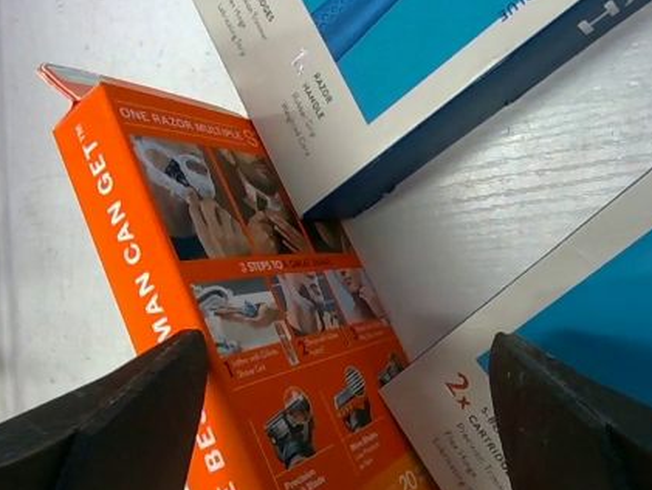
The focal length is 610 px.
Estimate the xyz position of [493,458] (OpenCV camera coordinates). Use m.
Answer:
(0.049, 0.062, 0.174)

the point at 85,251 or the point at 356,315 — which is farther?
the point at 85,251

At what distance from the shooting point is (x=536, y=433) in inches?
4.18

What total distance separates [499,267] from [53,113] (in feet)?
0.92

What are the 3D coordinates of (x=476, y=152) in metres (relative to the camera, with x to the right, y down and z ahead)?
(0.052, -0.032, 0.211)

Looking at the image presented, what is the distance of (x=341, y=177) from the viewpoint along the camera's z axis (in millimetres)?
204

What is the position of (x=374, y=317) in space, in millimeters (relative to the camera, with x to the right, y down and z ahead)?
(18, 26, 223)

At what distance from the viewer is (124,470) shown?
0.321 ft

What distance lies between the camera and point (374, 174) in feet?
0.69

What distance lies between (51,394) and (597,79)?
1.147 ft

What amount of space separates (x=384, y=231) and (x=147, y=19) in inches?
6.76

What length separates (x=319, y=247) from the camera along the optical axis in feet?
0.72

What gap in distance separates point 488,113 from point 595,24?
0.141ft

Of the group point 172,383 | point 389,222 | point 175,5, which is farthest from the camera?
point 175,5

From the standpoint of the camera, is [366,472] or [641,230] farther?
[366,472]

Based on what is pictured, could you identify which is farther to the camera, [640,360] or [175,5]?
[175,5]

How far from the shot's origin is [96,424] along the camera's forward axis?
88mm

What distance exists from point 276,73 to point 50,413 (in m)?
0.15

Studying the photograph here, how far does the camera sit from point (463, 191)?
214 mm

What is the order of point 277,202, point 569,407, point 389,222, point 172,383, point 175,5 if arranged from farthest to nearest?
point 175,5
point 389,222
point 277,202
point 172,383
point 569,407

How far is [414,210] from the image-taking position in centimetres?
22.7

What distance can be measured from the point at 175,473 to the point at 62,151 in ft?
0.34

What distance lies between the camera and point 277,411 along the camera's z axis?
159mm
